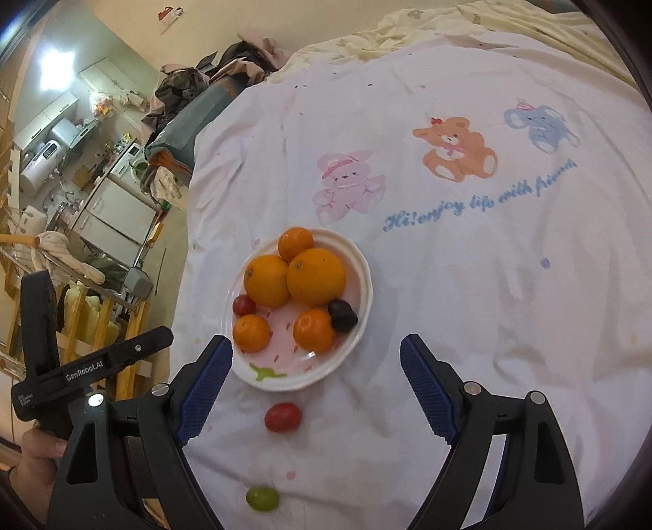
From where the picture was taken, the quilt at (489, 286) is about 190 millimeters away.
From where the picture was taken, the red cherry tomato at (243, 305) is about 299 millimeters away.
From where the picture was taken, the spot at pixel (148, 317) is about 1498 millimeters away.
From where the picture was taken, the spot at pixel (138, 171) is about 2091 millimeters away.
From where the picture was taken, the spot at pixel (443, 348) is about 189 millimeters away.
